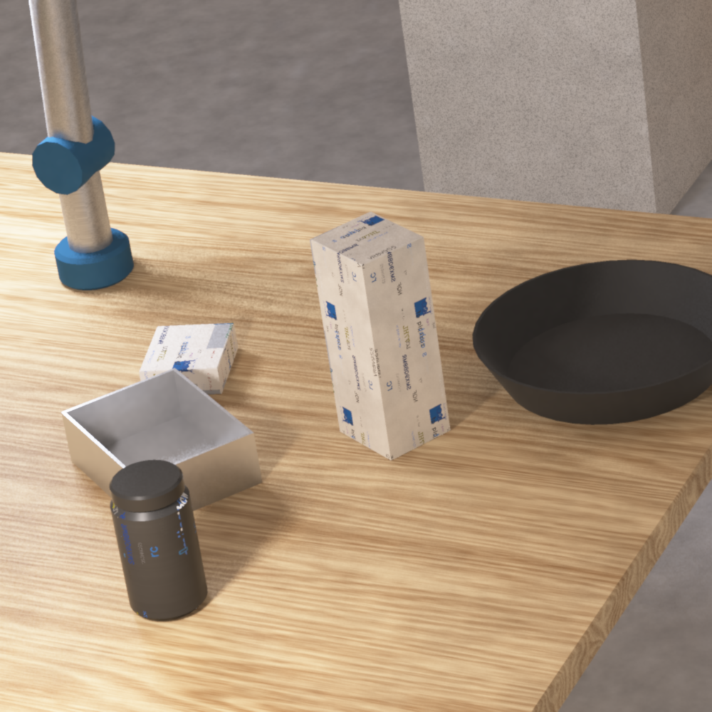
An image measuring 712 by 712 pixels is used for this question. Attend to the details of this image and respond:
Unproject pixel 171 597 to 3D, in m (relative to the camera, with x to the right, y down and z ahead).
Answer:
(-0.147, 0.193, 2.533)

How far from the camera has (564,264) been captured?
299.0cm

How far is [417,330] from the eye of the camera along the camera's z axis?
2.689 metres

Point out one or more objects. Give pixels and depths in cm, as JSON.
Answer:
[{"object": "box", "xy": [381, 334], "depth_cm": 266.5}, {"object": "pan", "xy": [601, 340], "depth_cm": 284.5}]

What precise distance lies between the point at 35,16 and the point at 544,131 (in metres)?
1.563

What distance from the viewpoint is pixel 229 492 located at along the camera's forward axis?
8.869ft

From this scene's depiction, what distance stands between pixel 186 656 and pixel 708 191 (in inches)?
84.36

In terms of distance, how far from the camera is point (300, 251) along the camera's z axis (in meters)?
3.086

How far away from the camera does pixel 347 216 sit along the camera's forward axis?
313.8 centimetres

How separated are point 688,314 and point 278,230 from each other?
477 mm

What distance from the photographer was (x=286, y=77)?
198.25 inches

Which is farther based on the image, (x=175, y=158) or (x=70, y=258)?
(x=175, y=158)

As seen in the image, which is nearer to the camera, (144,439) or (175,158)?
(144,439)

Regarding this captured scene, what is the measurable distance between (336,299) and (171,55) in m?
2.547

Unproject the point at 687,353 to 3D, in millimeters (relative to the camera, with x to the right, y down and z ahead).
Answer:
(293, -2, 2805)

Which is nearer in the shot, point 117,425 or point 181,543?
point 181,543

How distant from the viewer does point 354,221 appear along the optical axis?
2.699 meters

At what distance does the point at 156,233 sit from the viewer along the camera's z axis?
3163 millimetres
